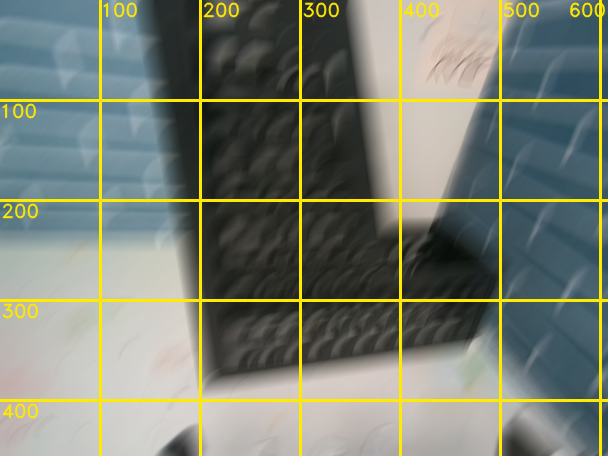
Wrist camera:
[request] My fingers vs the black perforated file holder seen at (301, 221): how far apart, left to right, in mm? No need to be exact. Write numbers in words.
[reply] Left thirty millimetres.
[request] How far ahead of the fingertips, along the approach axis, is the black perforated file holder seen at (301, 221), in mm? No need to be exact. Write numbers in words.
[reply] One hundred forty-seven millimetres.
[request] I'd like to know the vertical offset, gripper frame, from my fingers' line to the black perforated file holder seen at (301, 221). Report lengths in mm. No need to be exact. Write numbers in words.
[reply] Up seventeen millimetres.
